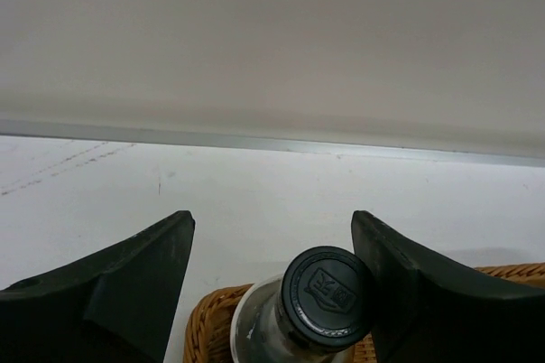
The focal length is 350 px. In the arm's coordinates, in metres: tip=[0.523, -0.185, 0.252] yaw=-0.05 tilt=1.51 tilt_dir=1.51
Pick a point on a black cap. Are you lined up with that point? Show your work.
Black cap: at (329, 295)
Going straight down, the gripper lands at: (253, 338)
Error right in the picture ≈ 0.018 m
Error up in the picture ≈ -0.039 m (measured parallel to the ground, though from here the point appears above the landing spot)
Picture right, in the arm's axes = (cos(yaw), sin(yaw)) = (cos(-0.05), sin(-0.05)) = (0.999, -0.050)
Picture up, in the arm's axes = (-sin(yaw), cos(yaw)) = (0.050, 0.999)
Move = error right × picture right + error up × picture up = 0.018 × (0.999, -0.050) + (-0.039) × (0.050, 0.999) = (0.016, -0.040) m
Target = tip + move = (0.523, -0.185) + (0.016, -0.040) = (0.539, -0.225) m
Length of the move = √(0.016² + (-0.040)²) = 0.043 m
Lined up (within 0.02 m)? 0.043 ≥ 0.02, so no
